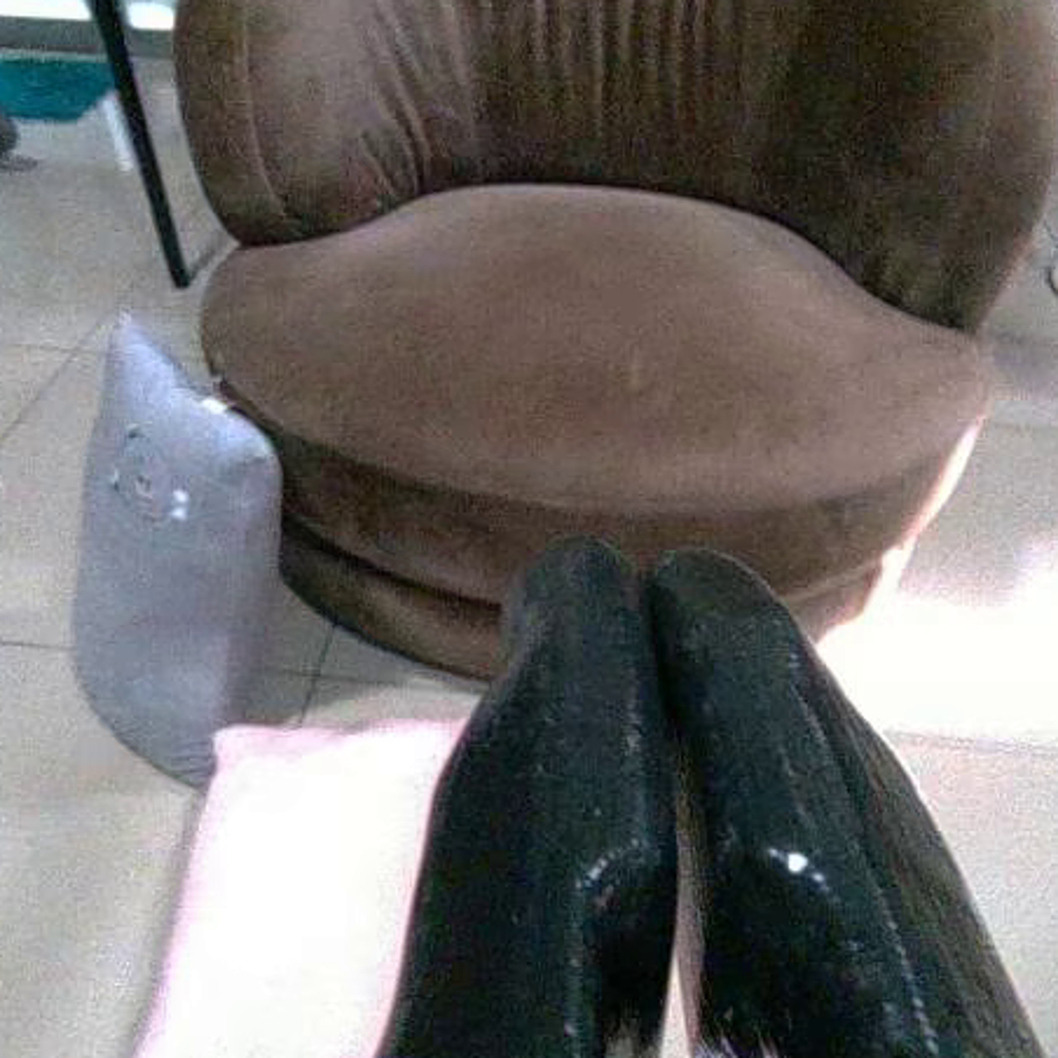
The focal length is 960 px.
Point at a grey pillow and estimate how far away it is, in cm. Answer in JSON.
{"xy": [176, 584], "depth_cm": 78.2}
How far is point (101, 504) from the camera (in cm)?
80.2
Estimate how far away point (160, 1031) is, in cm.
63.9
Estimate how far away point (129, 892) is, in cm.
81.4
